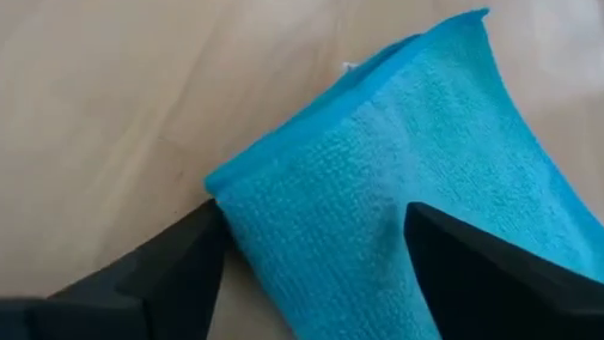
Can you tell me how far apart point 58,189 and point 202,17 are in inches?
2.77

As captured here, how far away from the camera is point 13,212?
8.0cm

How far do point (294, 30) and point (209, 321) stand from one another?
0.105m

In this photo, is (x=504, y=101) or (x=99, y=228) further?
(x=504, y=101)

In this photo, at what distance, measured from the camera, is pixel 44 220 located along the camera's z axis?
0.272ft

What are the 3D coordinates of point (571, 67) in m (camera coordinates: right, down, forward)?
(0.188, -0.072, 0.283)

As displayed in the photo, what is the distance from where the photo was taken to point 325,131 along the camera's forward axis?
11.2 cm

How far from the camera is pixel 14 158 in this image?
8.3cm

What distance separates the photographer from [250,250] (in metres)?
0.099

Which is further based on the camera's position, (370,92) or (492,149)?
(492,149)

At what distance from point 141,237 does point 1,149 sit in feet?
0.121

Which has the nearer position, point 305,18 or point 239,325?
point 239,325

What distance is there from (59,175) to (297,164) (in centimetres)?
5.9

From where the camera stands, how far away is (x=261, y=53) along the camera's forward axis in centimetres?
13.3

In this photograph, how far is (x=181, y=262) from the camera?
0.232 feet

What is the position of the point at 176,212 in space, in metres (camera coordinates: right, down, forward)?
(-0.033, 0.011, 0.100)

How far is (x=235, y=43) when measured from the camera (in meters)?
0.128

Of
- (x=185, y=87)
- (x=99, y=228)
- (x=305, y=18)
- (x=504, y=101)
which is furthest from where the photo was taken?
(x=504, y=101)

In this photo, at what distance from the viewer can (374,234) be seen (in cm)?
11.2

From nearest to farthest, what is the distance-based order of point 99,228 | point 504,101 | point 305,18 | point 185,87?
point 99,228, point 185,87, point 305,18, point 504,101

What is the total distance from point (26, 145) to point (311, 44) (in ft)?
0.330

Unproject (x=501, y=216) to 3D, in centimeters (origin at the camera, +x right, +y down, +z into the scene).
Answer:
(7.4, 1.7, 14.9)

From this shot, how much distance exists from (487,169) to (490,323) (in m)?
0.100
